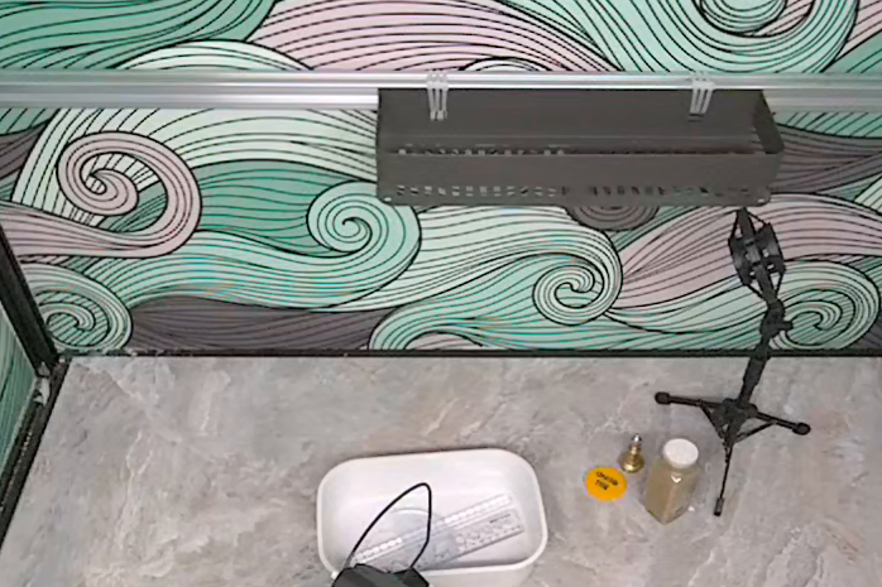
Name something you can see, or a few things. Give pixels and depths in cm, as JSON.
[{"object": "yellow round lid", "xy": [602, 482], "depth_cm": 109.9}, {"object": "clear jar with liquid", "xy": [671, 485], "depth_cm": 100.5}]
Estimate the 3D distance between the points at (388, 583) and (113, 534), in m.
0.46
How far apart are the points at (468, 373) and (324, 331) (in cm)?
20.3
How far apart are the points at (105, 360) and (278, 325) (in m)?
0.24
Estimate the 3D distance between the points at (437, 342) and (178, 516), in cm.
41.8
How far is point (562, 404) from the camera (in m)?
1.19
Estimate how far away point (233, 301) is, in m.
1.24
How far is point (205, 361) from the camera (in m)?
1.23
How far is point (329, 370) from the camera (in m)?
1.23
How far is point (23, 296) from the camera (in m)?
1.18
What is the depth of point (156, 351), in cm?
127.7
